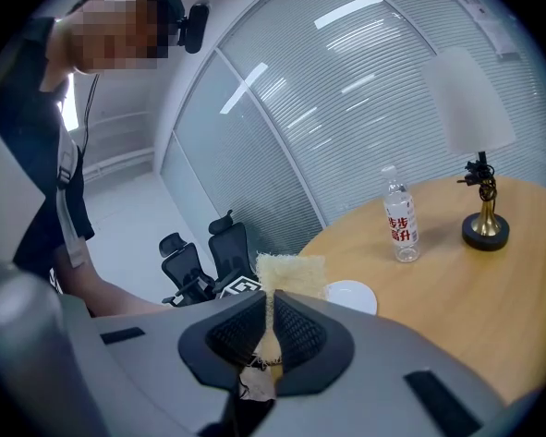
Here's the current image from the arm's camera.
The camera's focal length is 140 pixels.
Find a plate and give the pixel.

column 352, row 296

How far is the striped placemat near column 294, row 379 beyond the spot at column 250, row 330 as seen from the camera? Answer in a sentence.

I can't see the striped placemat here.

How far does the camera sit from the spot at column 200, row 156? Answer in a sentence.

The spot at column 200, row 156 appears at a camera distance of 1324 millimeters.

